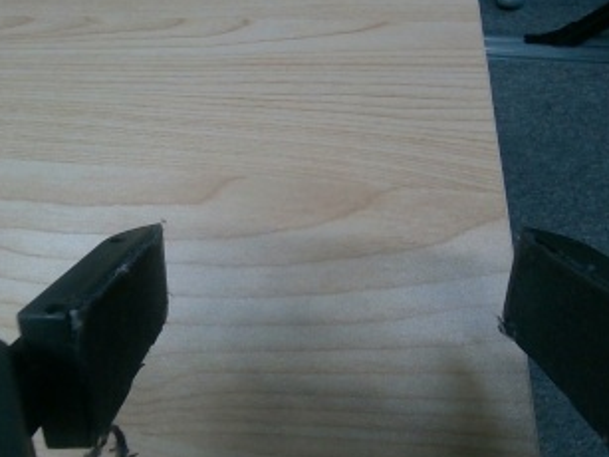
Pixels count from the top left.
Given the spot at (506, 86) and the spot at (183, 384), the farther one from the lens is the spot at (506, 86).
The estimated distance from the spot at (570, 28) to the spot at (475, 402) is 1213 millimeters.
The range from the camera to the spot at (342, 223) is 143 millimeters.
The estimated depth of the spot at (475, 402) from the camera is 112 millimeters.
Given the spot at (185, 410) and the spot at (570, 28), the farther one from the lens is the spot at (570, 28).
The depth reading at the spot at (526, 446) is 106 millimeters.
